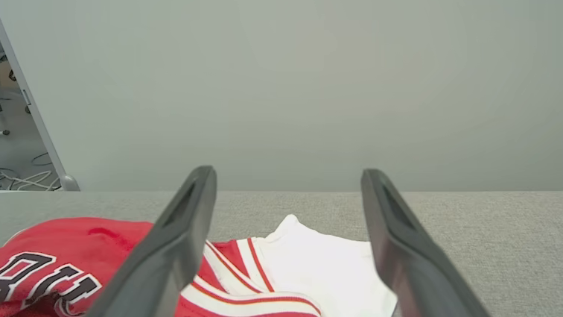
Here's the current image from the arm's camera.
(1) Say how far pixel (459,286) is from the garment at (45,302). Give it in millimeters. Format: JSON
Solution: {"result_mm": 257}
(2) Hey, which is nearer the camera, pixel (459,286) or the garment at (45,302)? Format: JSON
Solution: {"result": "pixel (459,286)"}
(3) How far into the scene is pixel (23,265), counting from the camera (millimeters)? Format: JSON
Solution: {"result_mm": 227}
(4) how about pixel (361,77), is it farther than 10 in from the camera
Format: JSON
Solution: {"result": true}
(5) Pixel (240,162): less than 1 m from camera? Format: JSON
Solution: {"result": true}
